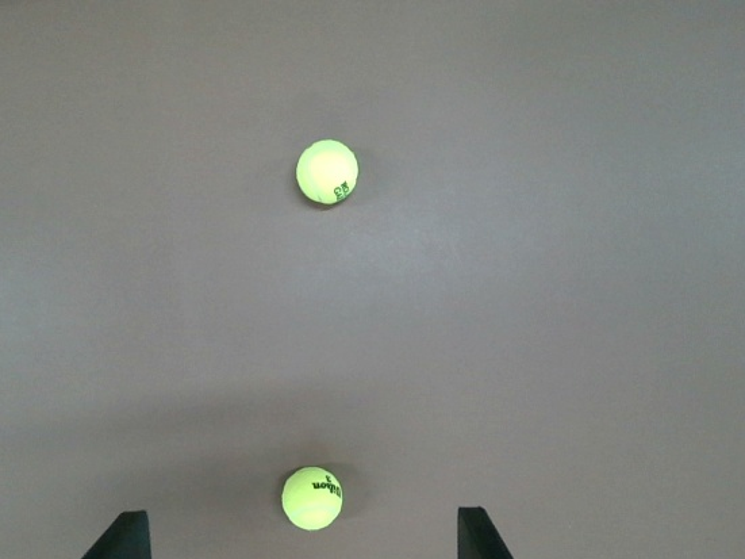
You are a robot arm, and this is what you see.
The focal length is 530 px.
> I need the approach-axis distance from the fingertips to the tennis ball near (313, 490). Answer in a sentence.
Along the gripper's pointing direction, the tennis ball near (313, 490) lies ahead of the fingertips by 380 mm.
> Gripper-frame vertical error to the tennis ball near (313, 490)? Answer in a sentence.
The gripper's vertical error to the tennis ball near (313, 490), expressed in its own frame, is 160 mm down.
